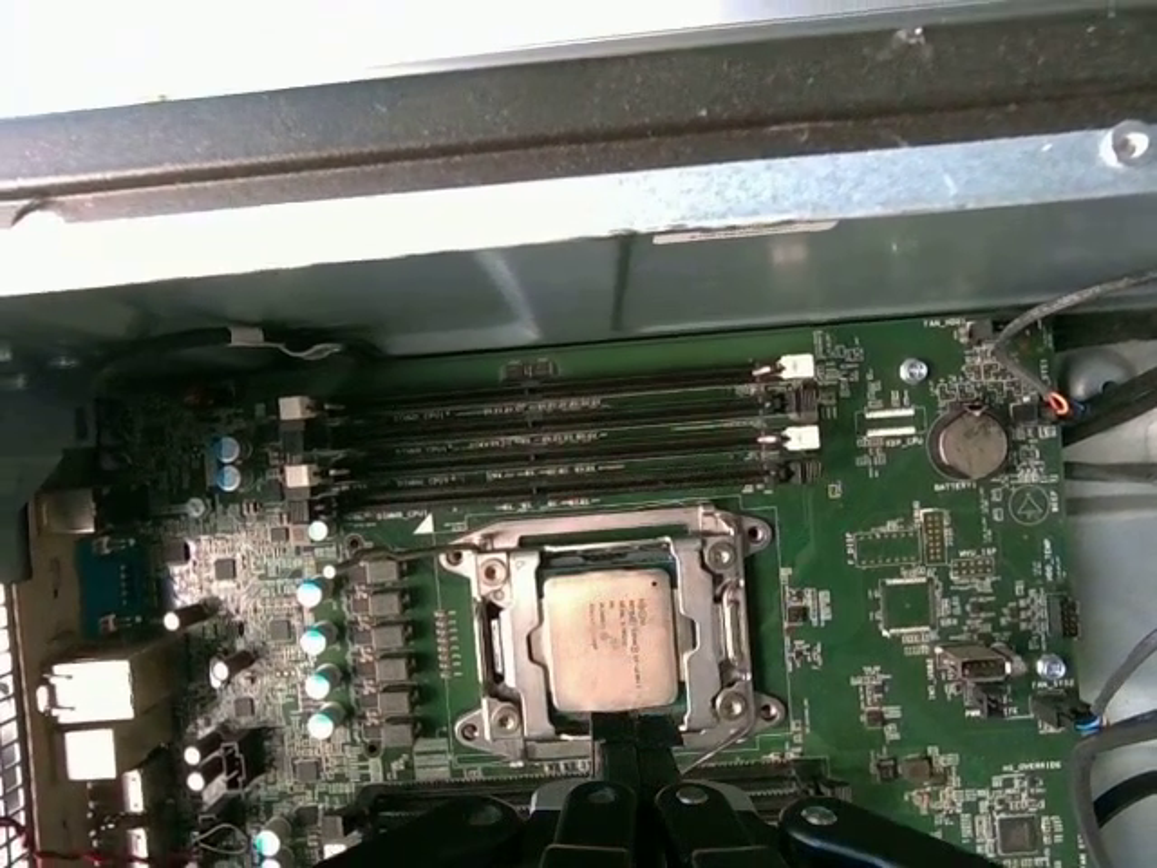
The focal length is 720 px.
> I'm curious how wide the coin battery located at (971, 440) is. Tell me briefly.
0.9 in wide.
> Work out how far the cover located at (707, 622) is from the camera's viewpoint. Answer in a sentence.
The camera is 8.5 in from the cover located at (707, 622).
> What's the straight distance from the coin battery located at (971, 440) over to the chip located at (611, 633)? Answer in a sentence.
That's roughly 4.8 in.
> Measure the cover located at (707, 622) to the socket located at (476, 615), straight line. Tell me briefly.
approx 2.8 in
